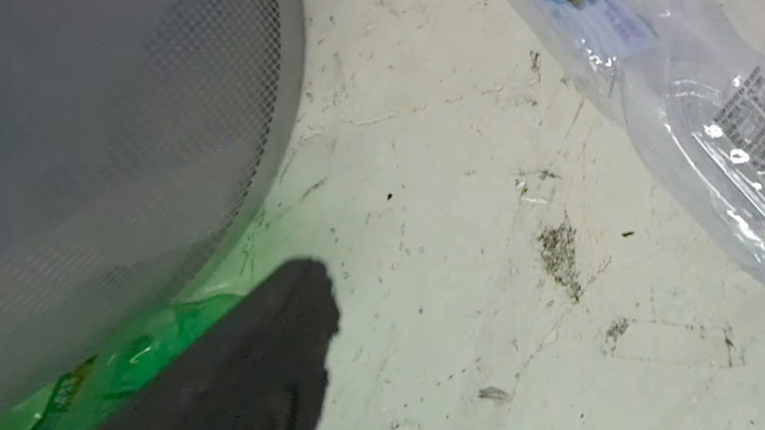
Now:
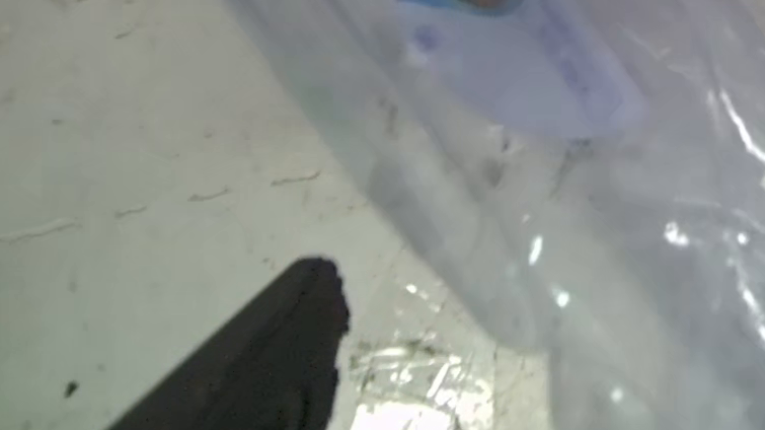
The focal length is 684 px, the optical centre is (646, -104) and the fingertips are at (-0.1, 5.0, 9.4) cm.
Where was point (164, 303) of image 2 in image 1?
[432, 153]
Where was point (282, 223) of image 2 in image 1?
[485, 112]
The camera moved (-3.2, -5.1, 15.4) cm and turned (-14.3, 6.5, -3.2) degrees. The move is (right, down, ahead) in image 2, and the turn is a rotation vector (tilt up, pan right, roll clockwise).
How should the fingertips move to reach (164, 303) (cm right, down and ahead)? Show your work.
Same point in image 1: (432, 153)
Lens distortion: small
Corrected for the turn = (432, 153) rotated by (14.3, -6.5, 3.2) degrees = (349, -36)
Disparity in y = -36 - 303 = -339 px
Pixels from centre = -36 - (-104) = 68 px
Depth = (focal length * move down - pixels from centre * move ahead) / disparity = (684 * (-5.1) - 68 * 15.4) / (-339) = (-3488.4 - 1047.2) / (-339) = -4535.6 / (-339) = 13.4 cm
Right of the camera ≈ -9.5 cm
Down from the camera ≈ 7.5 cm
Offset = (right, down, depth) - fingertips = (-9.5, 7.5, 13.4) - (-0.1, 5.0, 9.4) = (-9.4, 2.5, 4.0) cm
Is that point where the fingertips would close? no
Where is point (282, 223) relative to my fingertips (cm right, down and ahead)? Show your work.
Same point in image 1: (485, 112)
Lens distortion: small
Corrected for the turn = (485, 112) rotated by (14.3, -6.5, 3.2) degrees = (402, -73)
Disparity in y = -73 - 223 = -296 px
Pixels from centre = -73 - (-104) = 31 px
Depth = (focal length * move down - pixels from centre * move ahead) / disparity = (684 * (-5.1) - 31 * 15.4) / (-296) = (-3488.4 - 477.4) / (-296) = -3965.8 / (-296) = 13.4 cm
Right of the camera ≈ -7.1 cm
Down from the camera ≈ 6.0 cm
Offset = (right, down, depth) - fingertips = (-7.1, 6.0, 13.4) - (-0.1, 5.0, 9.4) = (-7.0, 1.0, 4.0) cm
Is that point where the fingertips would close? no
